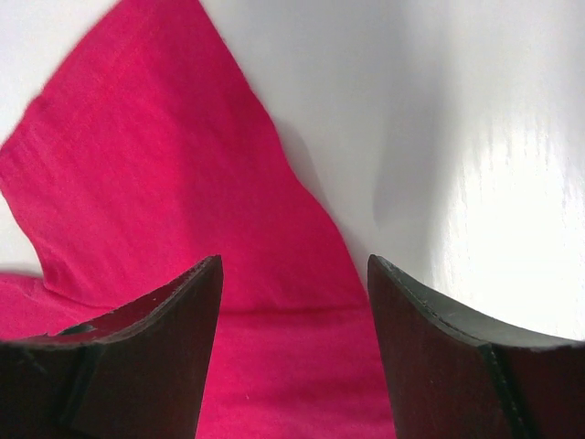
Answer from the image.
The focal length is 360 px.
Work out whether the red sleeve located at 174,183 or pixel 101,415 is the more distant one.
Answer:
The red sleeve located at 174,183
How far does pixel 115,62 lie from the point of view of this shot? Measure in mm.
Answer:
174 mm
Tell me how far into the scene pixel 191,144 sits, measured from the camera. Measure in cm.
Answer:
17.3 cm
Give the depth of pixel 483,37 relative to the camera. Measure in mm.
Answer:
128 mm
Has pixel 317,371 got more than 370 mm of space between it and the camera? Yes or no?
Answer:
No
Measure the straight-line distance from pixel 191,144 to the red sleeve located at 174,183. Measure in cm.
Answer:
2.5 cm
